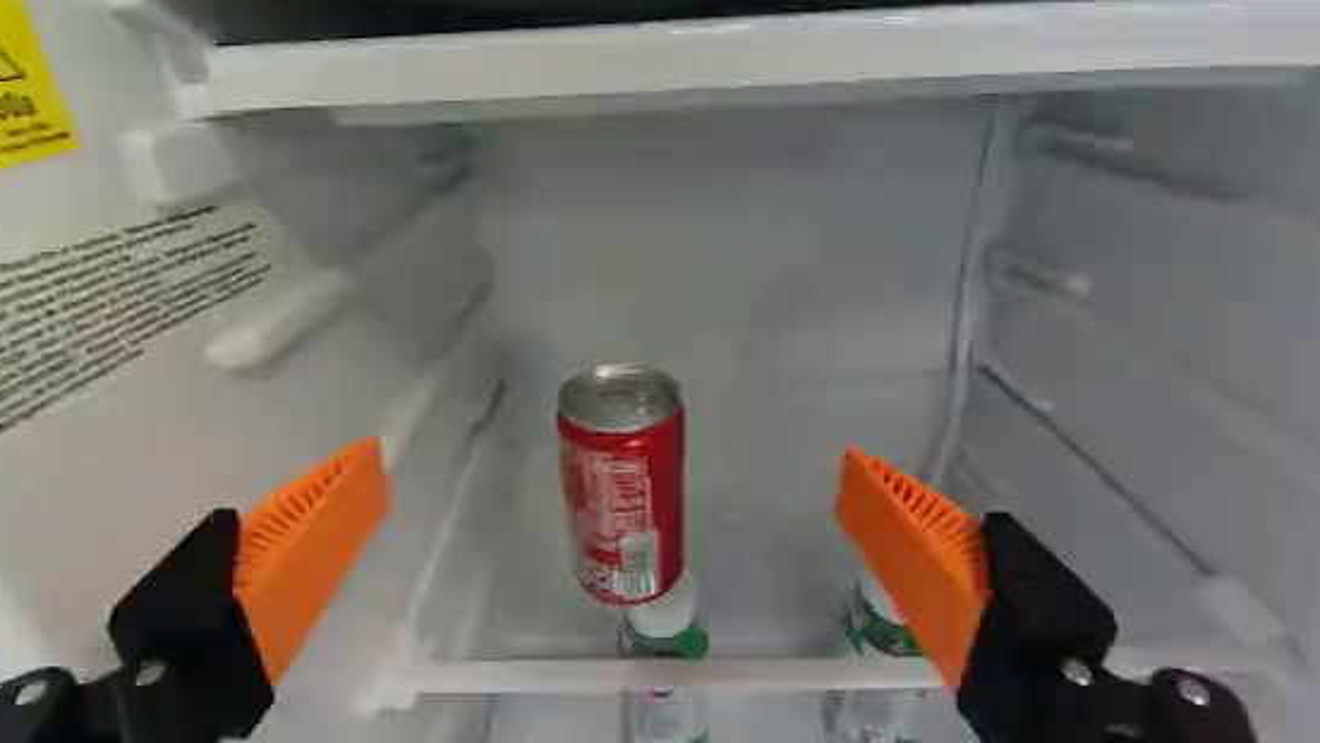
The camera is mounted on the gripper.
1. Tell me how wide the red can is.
5.2 cm.
